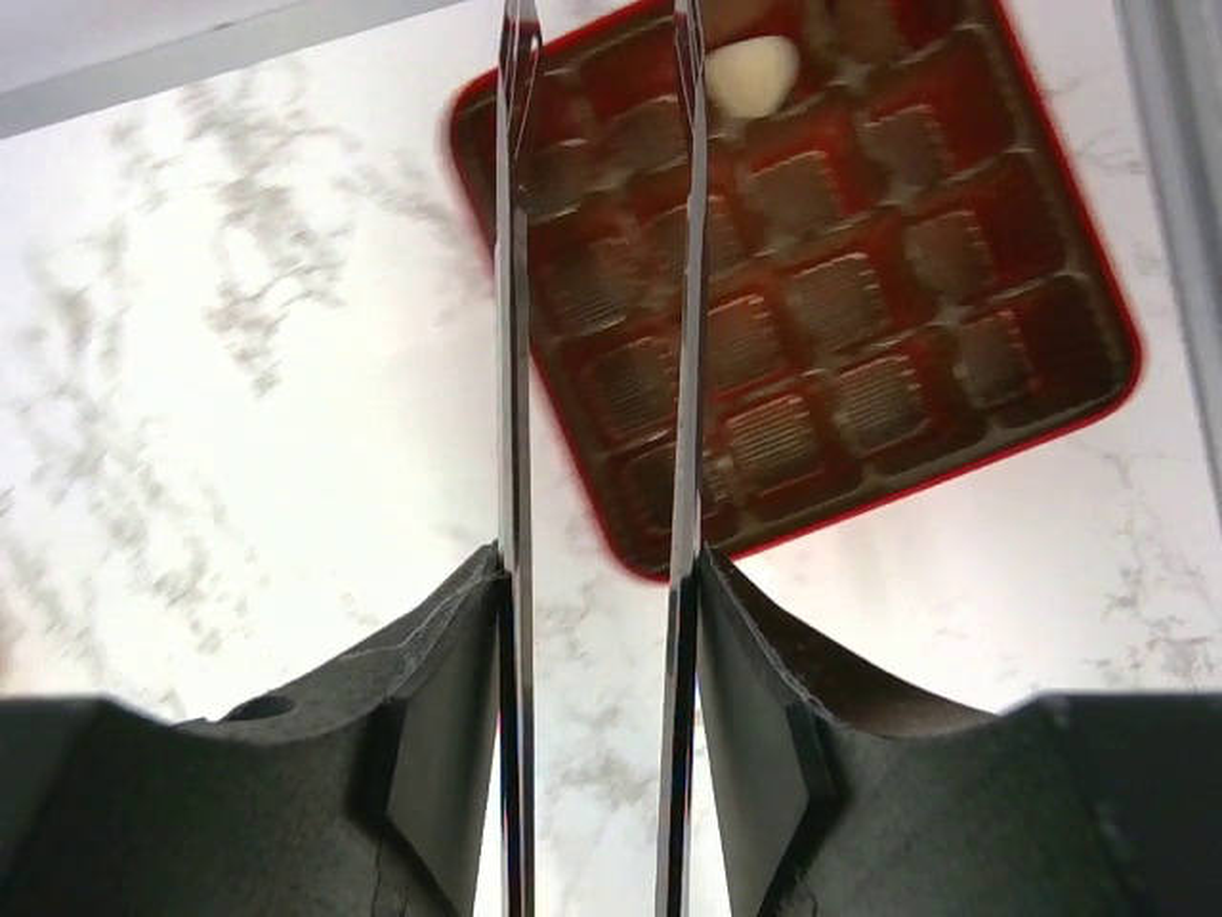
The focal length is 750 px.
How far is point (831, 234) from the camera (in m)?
0.25
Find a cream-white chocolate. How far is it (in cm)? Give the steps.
Pixel: (749, 75)
Edges: (707, 78), (795, 78)
Size in the image = 795 − 707 = 88 px
Real size ≈ 3.1 cm
Distance = focal length × real size / size in the image = 750 × 3.1 / 88 = 26.4 cm
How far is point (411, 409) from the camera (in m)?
0.32
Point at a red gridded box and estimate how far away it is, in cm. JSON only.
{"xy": [919, 319], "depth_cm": 26.2}
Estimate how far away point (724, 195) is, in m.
0.27
